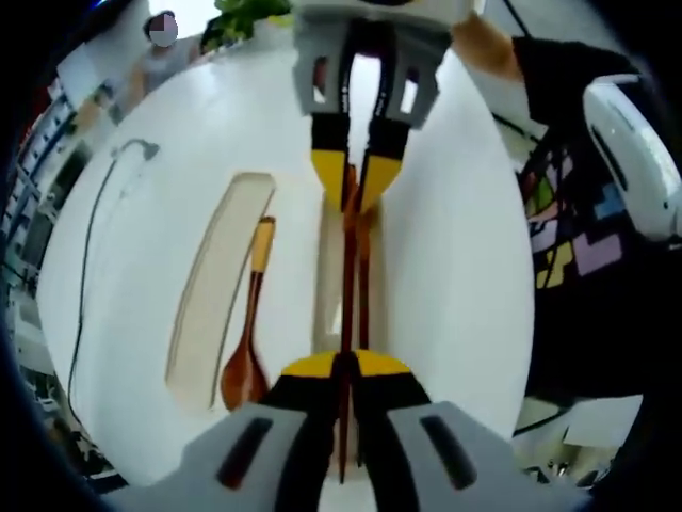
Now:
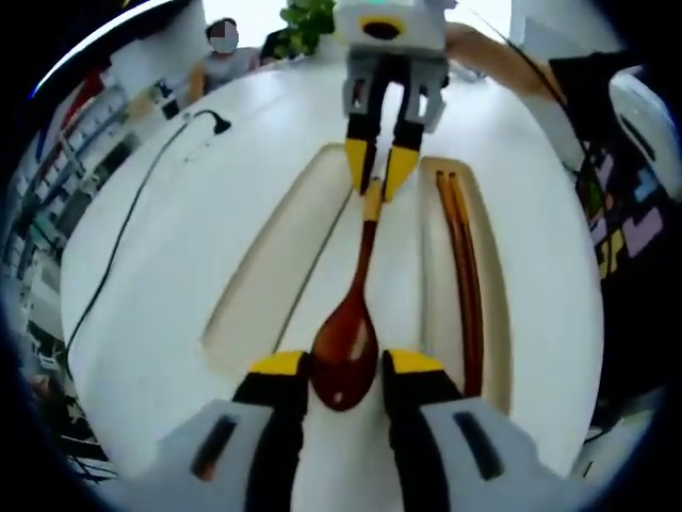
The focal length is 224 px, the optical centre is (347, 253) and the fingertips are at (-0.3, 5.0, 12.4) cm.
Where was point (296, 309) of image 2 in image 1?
[224, 348]
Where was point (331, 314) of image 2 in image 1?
[231, 357]
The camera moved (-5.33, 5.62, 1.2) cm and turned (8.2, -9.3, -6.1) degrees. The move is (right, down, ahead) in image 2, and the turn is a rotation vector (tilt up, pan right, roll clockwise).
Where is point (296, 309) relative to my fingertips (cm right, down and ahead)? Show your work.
Match in image 1: (224, 348)
Lens distortion: too large to triangulate
Depth ~ 14.1 cm
Right of the camera ~ -3.3 cm
Down from the camera ~ 3.7 cm
From the fingertips = (right, down, depth) - fingertips = (-3.3, 3.7, 14.1) - (-0.3, 5.0, 12.4) = (-3.0, -1.3, 1.7) cm
Between the fingers? no
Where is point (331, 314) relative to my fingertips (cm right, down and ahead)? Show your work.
Match in image 1: (231, 357)
Lens distortion: too large to triangulate
Depth ~ 13.0 cm
Right of the camera = (x - centre x) * depth / focal length = (331 - 347) * 13.0 / 224 = -0.9 cm
Down from the camera = (y - centre y) * depth / focal length = (314 - 253) * 13.0 / 224 = 3.5 cm
From the fingertips = (right, down, depth) - fingertips = (-0.9, 3.5, 13.0) - (-0.3, 5.0, 12.4) = (-0.6, -1.5, 0.6) cm
Between the fingers? maybe
